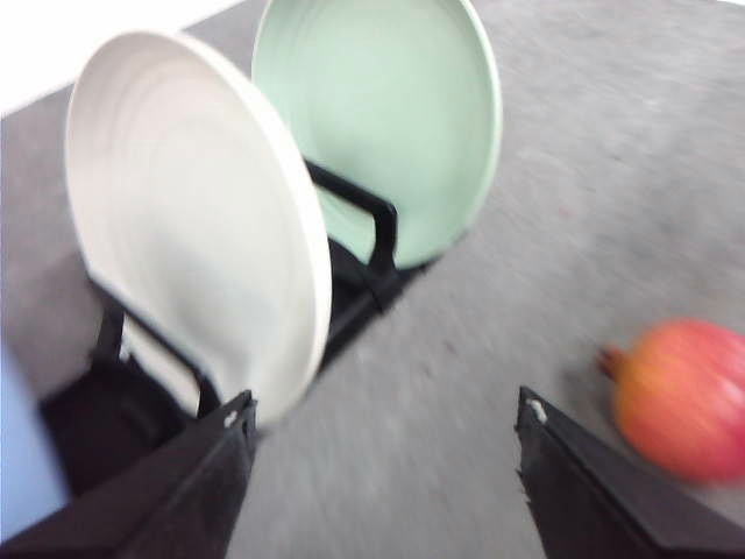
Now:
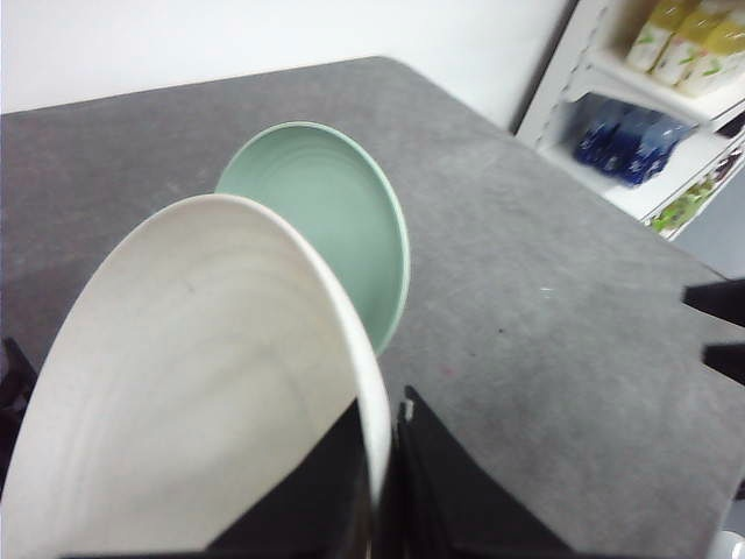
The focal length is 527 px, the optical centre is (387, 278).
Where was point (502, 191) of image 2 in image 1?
[564, 19]
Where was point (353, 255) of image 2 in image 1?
[425, 92]
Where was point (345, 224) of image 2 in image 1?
[405, 58]
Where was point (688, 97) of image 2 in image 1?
out of view
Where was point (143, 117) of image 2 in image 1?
hidden
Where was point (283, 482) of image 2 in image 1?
on the gripper
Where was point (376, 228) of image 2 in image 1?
[445, 42]
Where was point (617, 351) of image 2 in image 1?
out of view
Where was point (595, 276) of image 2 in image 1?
[705, 74]
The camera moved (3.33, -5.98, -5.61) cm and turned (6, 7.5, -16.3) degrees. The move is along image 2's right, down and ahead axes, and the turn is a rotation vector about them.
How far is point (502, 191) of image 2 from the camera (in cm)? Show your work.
Match in image 1: (564, 19)
Lens distortion: small
Without the rotation = (564, 19) rotated by (-6, -7.5, 16.3) degrees = (538, 138)
Shift in y = 138 - 191 = -53 px
Pixels from centre = 138 - 278 = -140 px
Depth = (focal length · move down - pixels from centre · move ahead) / shift = (527 · (-5.98) - (-140) · (-5.61)) / (-53) = (-3151.46 - 785.4) / (-53) = -3936.86 / (-53) = 74.3 cm
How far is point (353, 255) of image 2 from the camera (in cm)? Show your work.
Match in image 1: (425, 92)
Lens distortion: small
Without the rotation = (425, 92) rotated by (-6, -7.5, 16.3) degrees = (398, 160)
Shift in y = 160 - 255 = -95 px
Pixels from centre = 160 - 278 = -118 px
Depth = (focal length · move down - pixels from centre · move ahead) / shift = (527 · (-5.98) - (-118) · (-5.61)) / (-95) = (-3151.46 - 661.98) / (-95) = -3813.44 / (-95) = 40.1 cm
